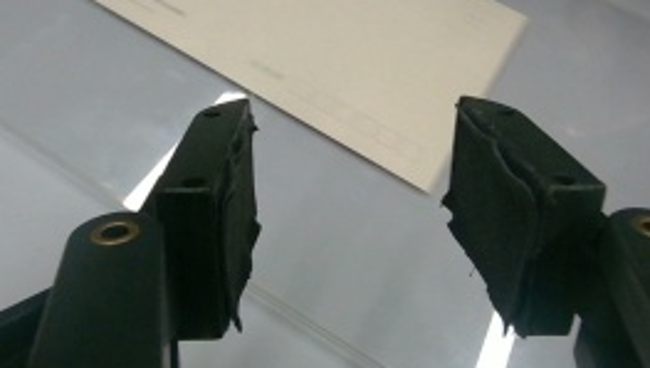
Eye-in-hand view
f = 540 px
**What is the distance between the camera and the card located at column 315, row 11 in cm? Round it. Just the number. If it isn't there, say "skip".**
26

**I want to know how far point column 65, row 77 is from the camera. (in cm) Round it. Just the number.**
21

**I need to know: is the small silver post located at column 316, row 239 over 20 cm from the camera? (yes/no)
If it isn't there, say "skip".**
skip

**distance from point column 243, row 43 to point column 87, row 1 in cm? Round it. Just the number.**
7

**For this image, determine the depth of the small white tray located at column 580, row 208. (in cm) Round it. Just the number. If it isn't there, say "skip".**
skip

